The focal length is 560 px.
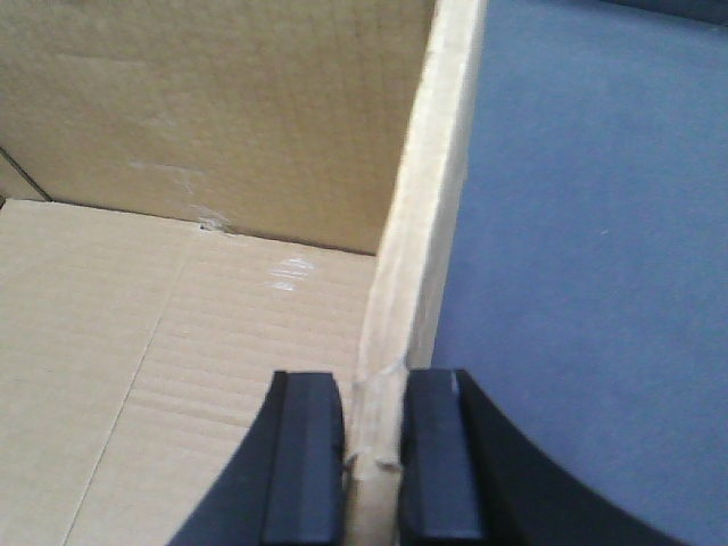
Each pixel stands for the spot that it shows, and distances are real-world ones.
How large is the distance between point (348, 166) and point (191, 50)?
0.285 ft

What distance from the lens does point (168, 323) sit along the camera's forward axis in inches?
12.87

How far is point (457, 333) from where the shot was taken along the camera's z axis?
0.46 m

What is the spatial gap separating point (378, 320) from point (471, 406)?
0.02 m

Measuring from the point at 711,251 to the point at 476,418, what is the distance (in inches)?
21.89

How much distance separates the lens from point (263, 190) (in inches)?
12.03

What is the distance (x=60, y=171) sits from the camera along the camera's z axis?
1.116 ft

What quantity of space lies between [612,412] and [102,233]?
0.41 meters

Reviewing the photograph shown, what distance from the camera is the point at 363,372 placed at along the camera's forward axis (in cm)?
10.0

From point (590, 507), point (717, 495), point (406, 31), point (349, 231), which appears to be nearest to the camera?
point (590, 507)

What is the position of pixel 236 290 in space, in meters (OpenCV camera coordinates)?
(-0.075, 0.021, 0.334)

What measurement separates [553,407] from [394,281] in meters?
0.41

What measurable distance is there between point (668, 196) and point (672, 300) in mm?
130

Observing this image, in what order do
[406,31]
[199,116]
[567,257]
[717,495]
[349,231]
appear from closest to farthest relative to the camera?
[406,31], [199,116], [349,231], [717,495], [567,257]

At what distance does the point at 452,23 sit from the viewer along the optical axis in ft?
0.40

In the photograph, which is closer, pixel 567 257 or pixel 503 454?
pixel 503 454

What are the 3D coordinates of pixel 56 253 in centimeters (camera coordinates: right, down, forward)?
(-19.3, -0.1, 35.5)

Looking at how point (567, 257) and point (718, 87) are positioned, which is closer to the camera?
point (567, 257)

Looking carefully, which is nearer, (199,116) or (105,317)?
(199,116)

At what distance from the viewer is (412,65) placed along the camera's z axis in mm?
206

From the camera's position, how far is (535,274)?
0.53m

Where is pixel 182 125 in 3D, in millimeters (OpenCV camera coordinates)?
(-88, -64, 276)

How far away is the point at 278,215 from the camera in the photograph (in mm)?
322
